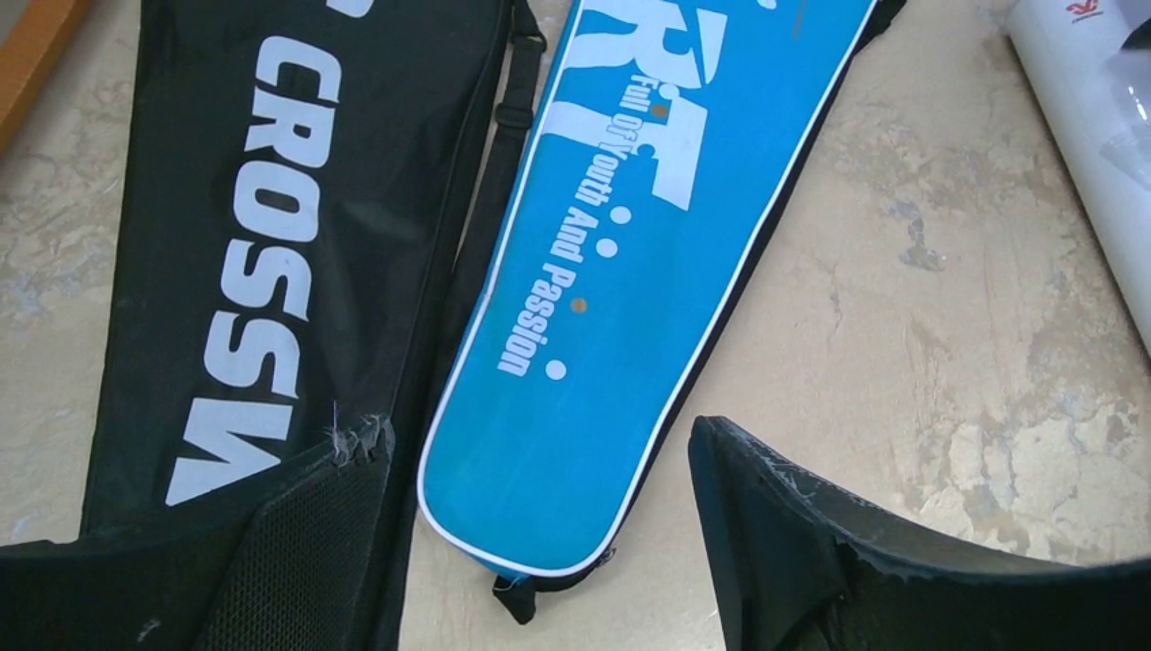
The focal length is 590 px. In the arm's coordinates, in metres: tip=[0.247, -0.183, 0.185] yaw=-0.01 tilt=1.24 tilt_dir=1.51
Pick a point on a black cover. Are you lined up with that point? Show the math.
Black cover: at (314, 105)
Where the gripper would land, going straight down: (519, 496)
Offset right in the picture ≈ -0.130 m
Offset up in the picture ≈ 0.219 m
Picture right, in the arm's axes = (cos(yaw), sin(yaw)) = (cos(-0.01), sin(-0.01)) = (1.000, -0.010)
Picture up, in the arm's axes = (-sin(yaw), cos(yaw)) = (0.010, 1.000)
Move = offset right × picture right + offset up × picture up = -0.130 × (1.000, -0.010) + 0.219 × (0.010, 1.000) = (-0.128, 0.220) m
Target = tip + move = (0.247, -0.183) + (-0.128, 0.220) = (0.119, 0.037) m
Length of the move = √((-0.128)² + 0.220²) = 0.255 m
Lined up (within 0.02 m)? 0.255 ≥ 0.02, so no
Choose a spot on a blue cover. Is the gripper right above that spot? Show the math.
Blue cover: at (688, 84)
Where the gripper would land, going straight down: (519, 496)
Offset right in the picture ≈ 0.097 m
Offset up in the picture ≈ 0.264 m
Picture right, in the arm's axes = (cos(yaw), sin(yaw)) = (cos(-0.01), sin(-0.01)) = (1.000, -0.010)
Picture up, in the arm's axes = (-sin(yaw), cos(yaw)) = (0.010, 1.000)
Move = offset right × picture right + offset up × picture up = 0.097 × (1.000, -0.010) + 0.264 × (0.010, 1.000) = (0.100, 0.263) m
Target = tip + move = (0.247, -0.183) + (0.100, 0.263) = (0.347, 0.080) m
Length of the move = √(0.100² + 0.263²) = 0.281 m
Lined up (within 0.02 m)? 0.281 ≥ 0.02, so no
